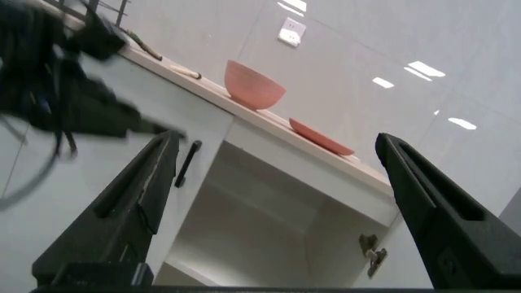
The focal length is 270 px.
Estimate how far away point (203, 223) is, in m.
0.799
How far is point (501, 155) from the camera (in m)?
1.022
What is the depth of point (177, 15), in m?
1.099
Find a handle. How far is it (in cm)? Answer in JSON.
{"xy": [196, 146], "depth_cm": 51.1}
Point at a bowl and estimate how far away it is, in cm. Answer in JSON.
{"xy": [256, 92], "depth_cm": 55.5}
